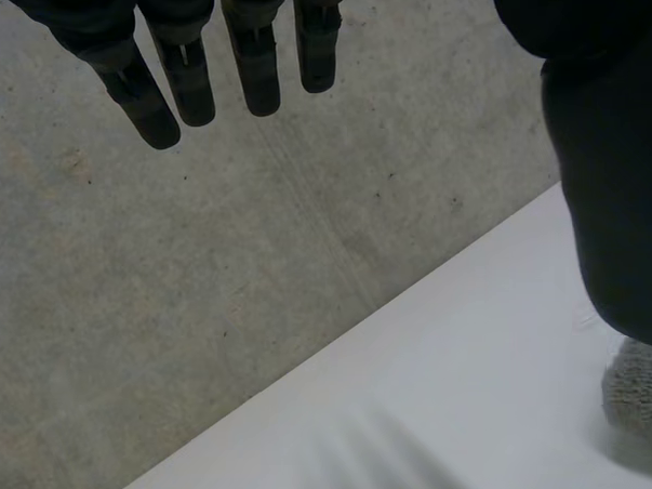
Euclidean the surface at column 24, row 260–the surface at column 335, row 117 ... 47.1 cm
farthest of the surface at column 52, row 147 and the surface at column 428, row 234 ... The surface at column 428, row 234
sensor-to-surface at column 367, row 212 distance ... 66.5 cm
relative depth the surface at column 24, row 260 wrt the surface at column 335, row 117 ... -10.3 cm
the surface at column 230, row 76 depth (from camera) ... 61.5 cm
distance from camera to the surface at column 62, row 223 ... 56.1 cm
